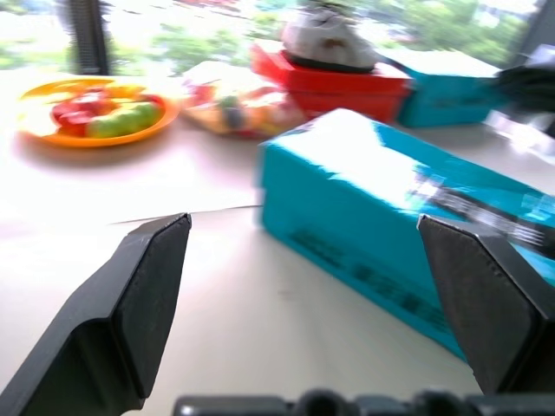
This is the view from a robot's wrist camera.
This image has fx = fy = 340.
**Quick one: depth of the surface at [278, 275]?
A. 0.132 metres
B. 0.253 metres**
B

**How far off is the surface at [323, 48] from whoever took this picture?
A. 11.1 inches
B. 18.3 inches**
B

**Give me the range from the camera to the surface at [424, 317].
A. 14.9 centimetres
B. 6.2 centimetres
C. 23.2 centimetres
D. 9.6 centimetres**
C

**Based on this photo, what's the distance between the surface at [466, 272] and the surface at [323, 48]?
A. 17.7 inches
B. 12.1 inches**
A

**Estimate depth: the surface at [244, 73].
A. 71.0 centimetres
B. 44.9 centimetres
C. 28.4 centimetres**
B

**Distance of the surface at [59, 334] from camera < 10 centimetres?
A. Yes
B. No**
A

